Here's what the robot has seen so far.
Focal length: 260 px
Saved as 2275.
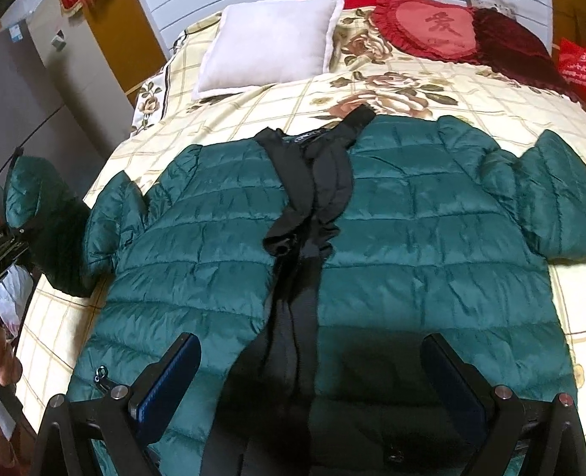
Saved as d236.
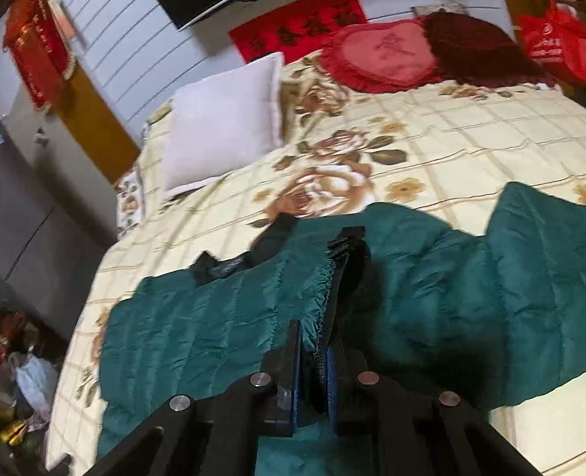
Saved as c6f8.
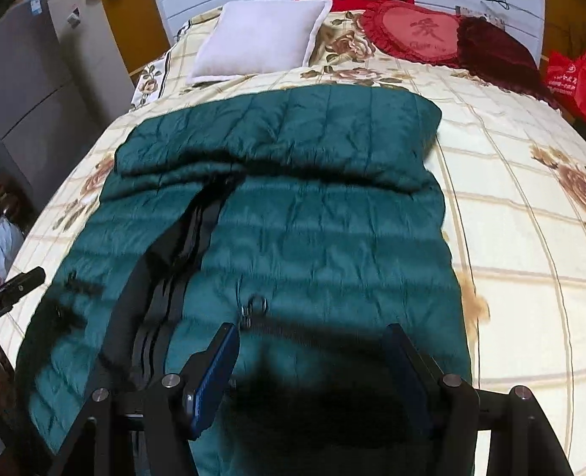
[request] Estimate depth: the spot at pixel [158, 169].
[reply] From the lens, the spot at pixel [158, 169] is about 27.6 centimetres away.
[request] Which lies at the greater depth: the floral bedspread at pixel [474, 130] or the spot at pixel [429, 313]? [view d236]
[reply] From the camera's viewpoint, the farther of the floral bedspread at pixel [474, 130] and the spot at pixel [429, 313] is the floral bedspread at pixel [474, 130].
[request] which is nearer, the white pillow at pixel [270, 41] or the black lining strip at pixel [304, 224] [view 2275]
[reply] In the depth comparison of the white pillow at pixel [270, 41] and the black lining strip at pixel [304, 224], the closer one is the black lining strip.
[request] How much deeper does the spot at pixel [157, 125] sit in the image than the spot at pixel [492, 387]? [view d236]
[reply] Measured from the camera, the spot at pixel [157, 125] sits behind the spot at pixel [492, 387] by 74.6 centimetres.
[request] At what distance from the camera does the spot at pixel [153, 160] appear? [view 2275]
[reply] The estimated depth of the spot at pixel [153, 160] from the camera is 51.0 centimetres.
